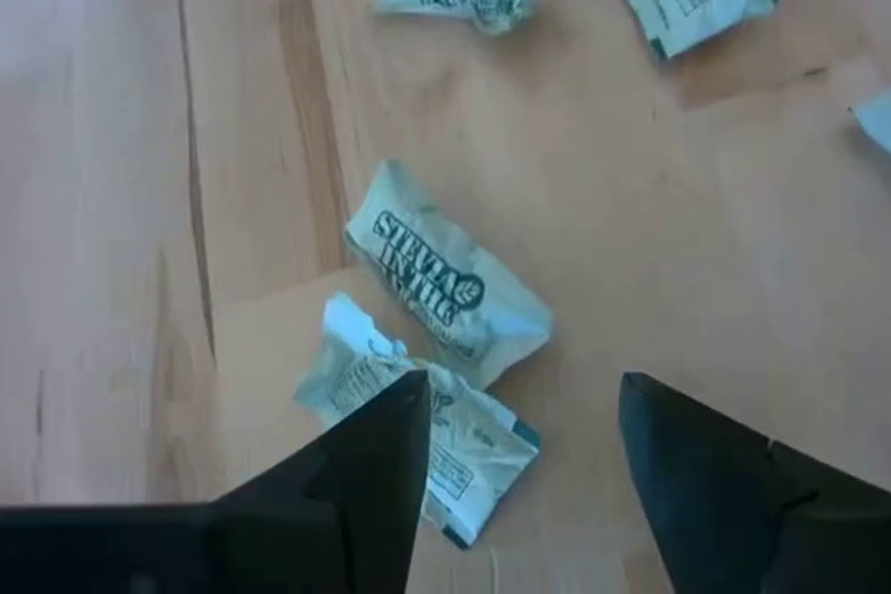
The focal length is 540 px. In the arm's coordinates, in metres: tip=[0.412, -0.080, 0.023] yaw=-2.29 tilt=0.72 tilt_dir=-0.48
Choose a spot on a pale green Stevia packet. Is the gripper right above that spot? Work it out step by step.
Pale green Stevia packet: at (677, 27)
Going straight down, the gripper lands at: (533, 402)
Offset right in the picture: about 0.040 m
Offset up in the picture: about 0.085 m
Picture right, in the arm's axes = (cos(yaw), sin(yaw)) = (cos(-2.29), sin(-2.29)) = (-0.659, -0.752)
Picture up, in the arm's axes = (-sin(yaw), cos(yaw)) = (0.752, -0.659)
Move = offset right * picture right + offset up * picture up = 0.040 * (-0.659, -0.752) + 0.085 * (0.752, -0.659) = (0.038, -0.086) m
New position = tip + move = (0.412, -0.080) + (0.038, -0.086) = (0.450, -0.166) m
Distance to move = sqrt(0.038^2 + (-0.086)^2) = 0.094 m
Lined up (within 0.02 m)? 0.094 >= 0.02, so no
